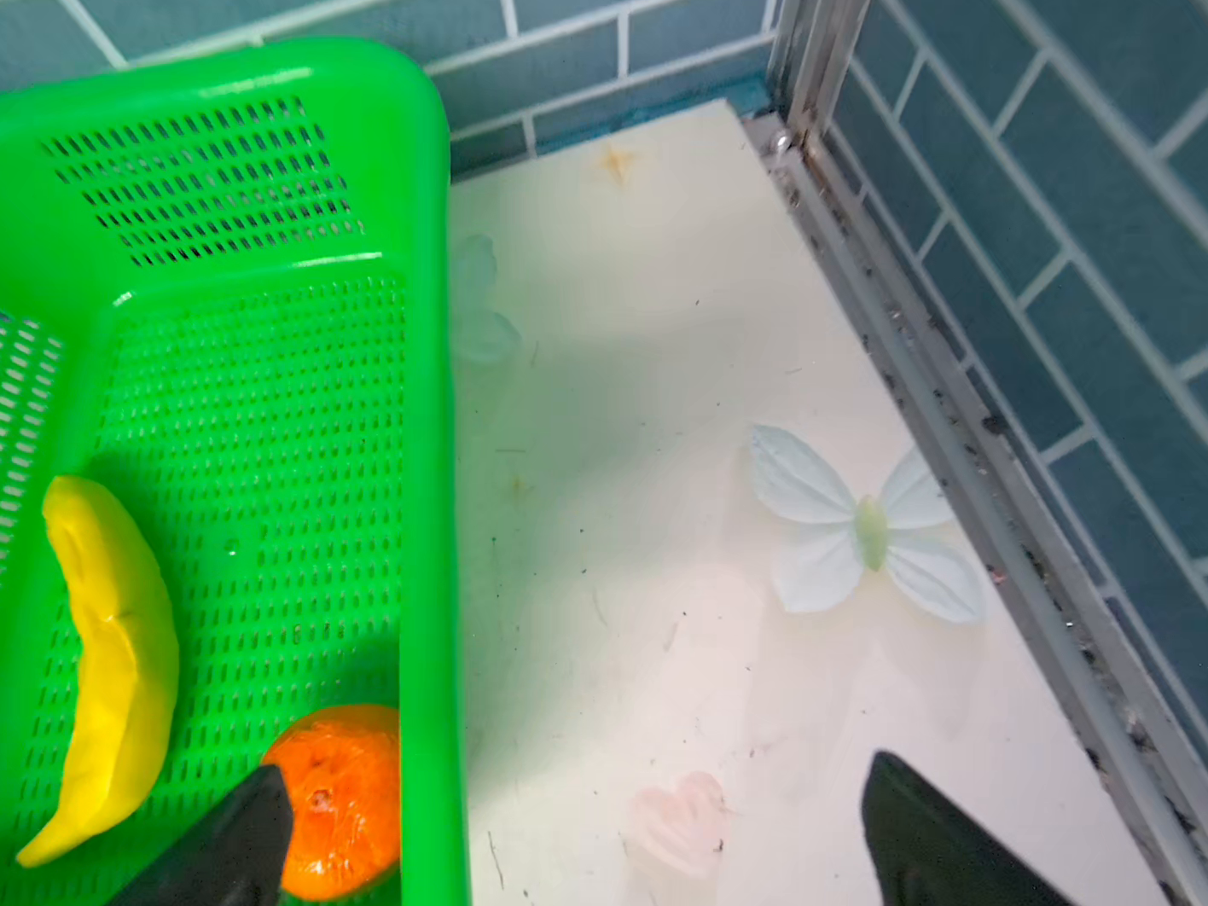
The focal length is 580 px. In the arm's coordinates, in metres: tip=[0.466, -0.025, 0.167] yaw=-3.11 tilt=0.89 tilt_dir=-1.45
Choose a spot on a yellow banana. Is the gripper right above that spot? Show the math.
Yellow banana: at (114, 660)
Going straight down, the gripper lands at: (602, 749)
Error right in the image ≈ -0.186 m
Error up in the image ≈ 0.031 m
Image right, in the arm's axes = (cos(yaw), sin(yaw)) = (cos(-3.11), sin(-3.11)) = (-1.000, -0.032)
Image up, in the arm's axes = (-sin(yaw), cos(yaw)) = (0.032, -1.000)
Move = error right × image right + error up × image up = -0.186 × (-1.000, -0.032) + 0.031 × (0.032, -1.000) = (0.187, -0.025) m
Goal = tip + move = (0.466, -0.025) + (0.187, -0.025) = (0.653, -0.050) m
Distance to move = √(0.187² + (-0.025)²) = 0.189 m
Lined up (within 0.02 m)? 0.189 ≥ 0.02, so no
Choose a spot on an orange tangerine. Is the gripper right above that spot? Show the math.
Orange tangerine: at (345, 801)
Going straight down, the gripper lands at: (602, 749)
Error right in the image ≈ -0.083 m
Error up in the image ≈ -0.012 m
Image right, in the arm's axes = (cos(yaw), sin(yaw)) = (cos(-3.11), sin(-3.11)) = (-1.000, -0.032)
Image up, in the arm's axes = (-sin(yaw), cos(yaw)) = (0.032, -1.000)
Move = error right × image right + error up × image up = -0.083 × (-1.000, -0.032) + (-0.012) × (0.032, -1.000) = (0.083, 0.015) m
Goal = tip + move = (0.466, -0.025) + (0.083, 0.015) = (0.549, -0.010) m
Distance to move = √(0.083² + 0.015²) = 0.084 m
Lined up (within 0.02 m)? 0.084 ≥ 0.02, so no
